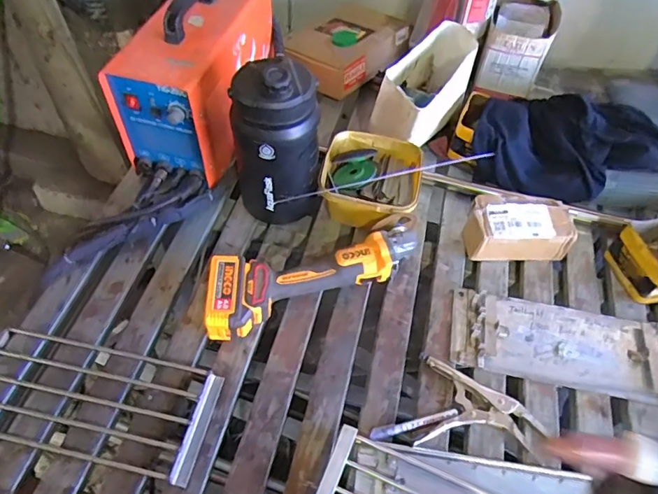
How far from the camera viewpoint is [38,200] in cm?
175.8

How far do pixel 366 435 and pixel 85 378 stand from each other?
1.351ft

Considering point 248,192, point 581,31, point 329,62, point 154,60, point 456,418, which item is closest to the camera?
point 456,418

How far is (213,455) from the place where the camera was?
65.7 centimetres

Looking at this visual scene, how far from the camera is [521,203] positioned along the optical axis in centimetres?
82.6

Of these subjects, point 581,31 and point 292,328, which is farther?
point 581,31

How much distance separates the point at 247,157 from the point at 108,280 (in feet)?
1.01

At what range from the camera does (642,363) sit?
29.30 inches

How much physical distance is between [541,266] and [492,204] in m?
0.14

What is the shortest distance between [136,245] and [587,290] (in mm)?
772

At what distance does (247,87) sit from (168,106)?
0.506 feet

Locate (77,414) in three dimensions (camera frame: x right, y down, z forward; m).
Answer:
(-0.349, 0.232, 0.676)

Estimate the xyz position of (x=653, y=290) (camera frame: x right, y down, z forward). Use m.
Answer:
(0.531, 0.071, 0.796)

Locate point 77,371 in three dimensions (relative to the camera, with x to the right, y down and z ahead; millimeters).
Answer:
(-367, 182, 710)

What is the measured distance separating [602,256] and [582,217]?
3.67 inches

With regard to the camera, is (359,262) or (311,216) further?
(311,216)

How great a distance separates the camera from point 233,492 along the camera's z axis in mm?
621

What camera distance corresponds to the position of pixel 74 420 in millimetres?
670

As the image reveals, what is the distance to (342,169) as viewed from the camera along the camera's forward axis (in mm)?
881

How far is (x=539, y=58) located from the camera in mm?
1000

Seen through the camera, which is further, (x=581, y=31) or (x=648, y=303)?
(x=581, y=31)

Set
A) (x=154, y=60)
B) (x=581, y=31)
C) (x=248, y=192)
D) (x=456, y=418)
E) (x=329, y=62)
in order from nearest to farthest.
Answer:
(x=456, y=418) → (x=154, y=60) → (x=248, y=192) → (x=329, y=62) → (x=581, y=31)

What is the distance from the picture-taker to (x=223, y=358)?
0.72 metres
